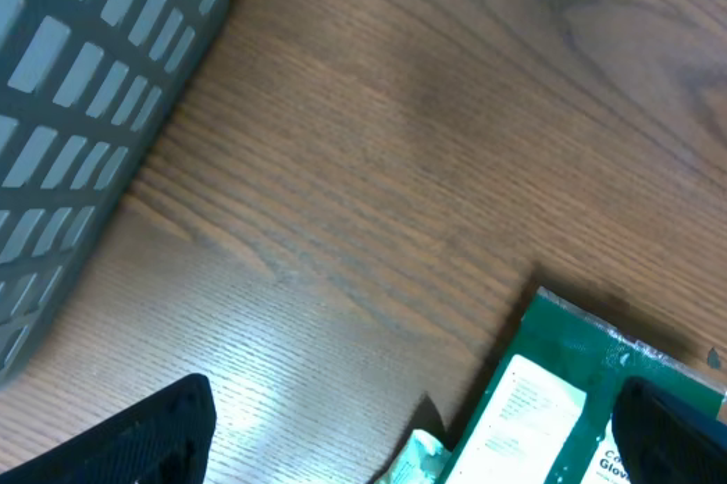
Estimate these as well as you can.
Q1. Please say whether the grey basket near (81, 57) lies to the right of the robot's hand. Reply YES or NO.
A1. NO

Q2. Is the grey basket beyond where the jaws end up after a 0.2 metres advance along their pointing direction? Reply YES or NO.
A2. NO

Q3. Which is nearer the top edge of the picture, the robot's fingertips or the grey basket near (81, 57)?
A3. the grey basket near (81, 57)

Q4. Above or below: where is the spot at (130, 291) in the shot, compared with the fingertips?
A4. above

